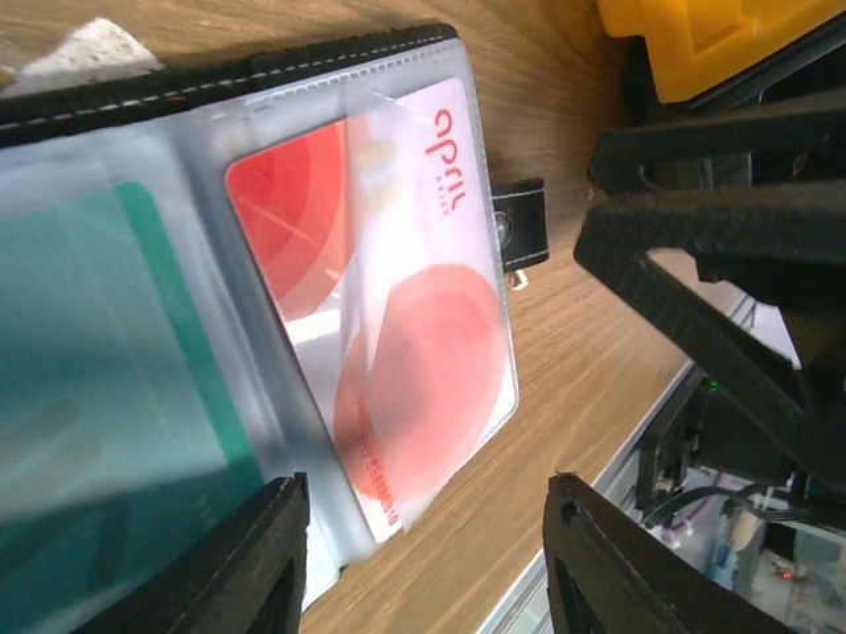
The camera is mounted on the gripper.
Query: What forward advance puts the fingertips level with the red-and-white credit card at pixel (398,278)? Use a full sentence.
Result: Along the gripper's pointing direction, the red-and-white credit card at pixel (398,278) lies ahead of the fingertips by 0.9 inches.
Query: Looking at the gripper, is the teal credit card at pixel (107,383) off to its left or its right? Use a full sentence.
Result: To bring the tool in line with the teal credit card at pixel (107,383), nudge it left.
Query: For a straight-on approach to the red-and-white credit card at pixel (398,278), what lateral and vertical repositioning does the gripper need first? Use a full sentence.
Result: Getting the TCP in line with the red-and-white credit card at pixel (398,278) takes 0.2 inches to the left and 1.4 inches up.
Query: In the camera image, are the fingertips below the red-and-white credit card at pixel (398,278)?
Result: Yes.
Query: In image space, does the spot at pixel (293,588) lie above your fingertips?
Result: No.
